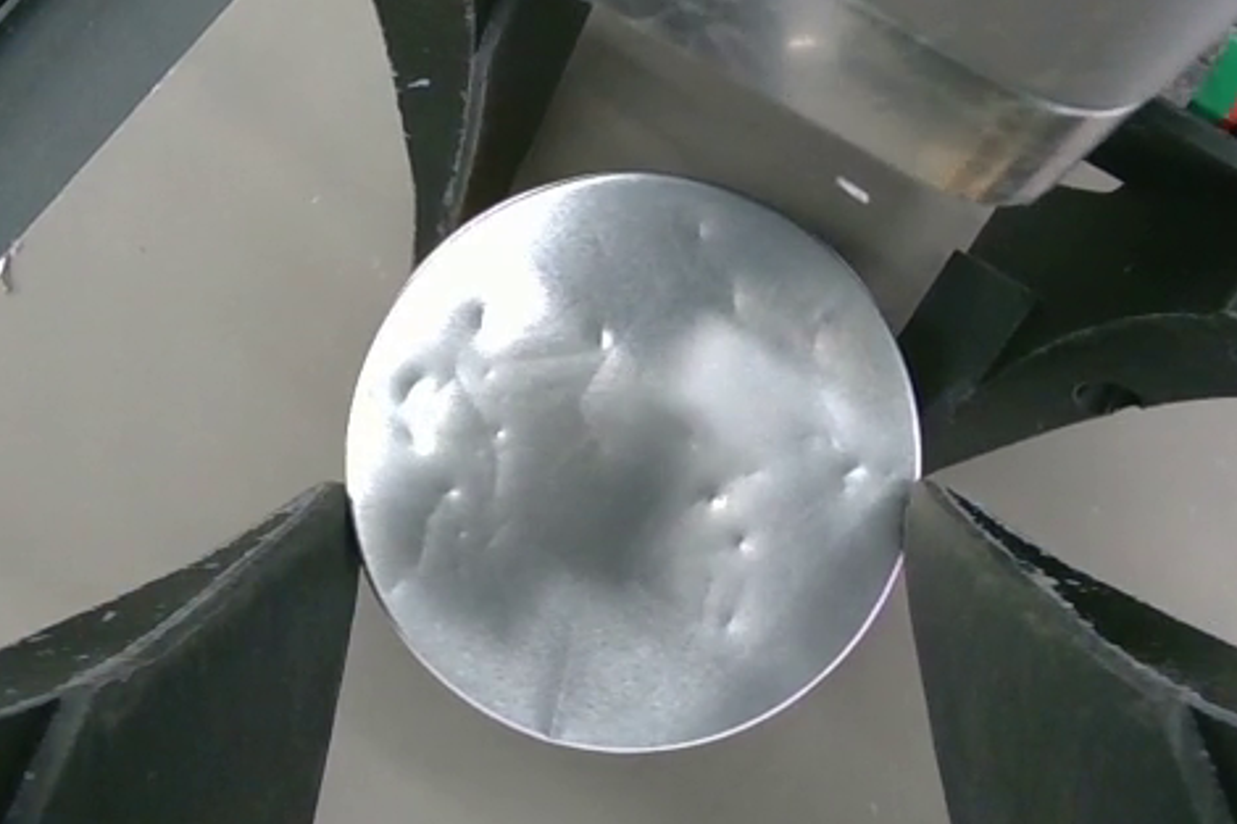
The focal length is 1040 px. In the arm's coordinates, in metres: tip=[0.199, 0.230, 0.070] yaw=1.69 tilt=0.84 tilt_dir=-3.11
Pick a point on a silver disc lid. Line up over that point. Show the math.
Silver disc lid: at (635, 438)
Spot straight below the gripper: (634, 520)
Offset right in the picture ≈ -0.001 m
Offset up in the picture ≈ 0.012 m
Picture right, in the arm's axes = (cos(yaw), sin(yaw)) = (cos(1.69), sin(1.69)) = (-0.119, 0.993)
Picture up, in the arm's axes = (-sin(yaw), cos(yaw)) = (-0.993, -0.119)
Move = offset right × picture right + offset up × picture up = -0.001 × (-0.119, 0.993) + 0.012 × (-0.993, -0.119) = (-0.012, -0.002) m
New position = tip + move = (0.199, 0.230) + (-0.012, -0.002) = (0.187, 0.228) m
Length of the move = √((-0.012)² + (-0.002)²) = 0.012 m
Lined up before the move (within 0.02 m)? 0.012 < 0.02, so yes
